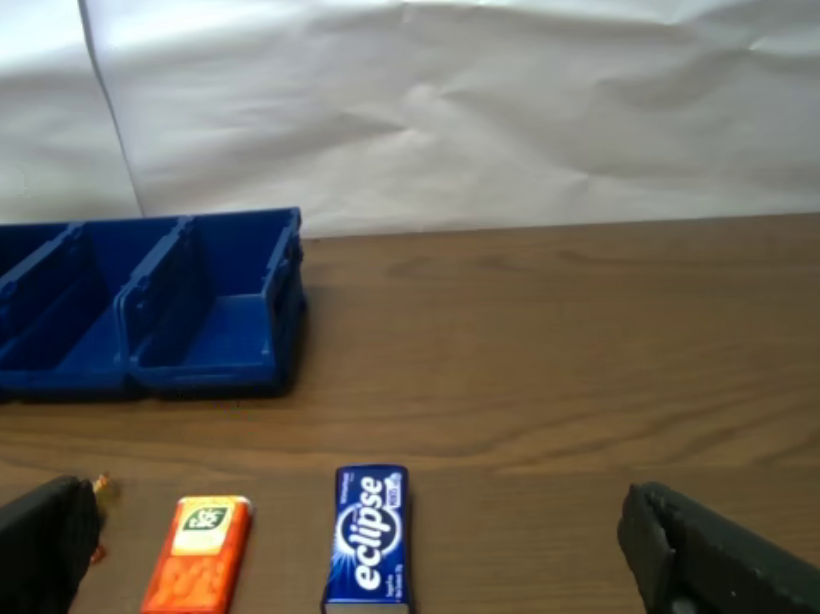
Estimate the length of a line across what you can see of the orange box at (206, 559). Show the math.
True size ≈ 4.0 cm
Edge pixels: (163, 545), (238, 570)
Size in pixels = √((238 − 163)² + (570 − 545)²) = 79 px
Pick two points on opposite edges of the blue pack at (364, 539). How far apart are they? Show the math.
True size ≈ 3.3 cm
Edge pixels: (334, 539), (408, 539)
Size in pixels = 408 − 334 = 74 px
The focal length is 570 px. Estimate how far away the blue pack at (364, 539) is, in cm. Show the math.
Depth = focal length × true size ÷ size in pixels = 570 × 3.3 ÷ 74 = 25.4 cm
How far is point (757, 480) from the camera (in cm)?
30.2
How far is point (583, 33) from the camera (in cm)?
50.2
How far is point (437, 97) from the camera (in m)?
0.537
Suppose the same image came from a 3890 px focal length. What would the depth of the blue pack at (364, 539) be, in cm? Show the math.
Depth = focal length × true size ÷ size in pixels = 3890 × 3.3 ÷ 74 = 173.5 cm
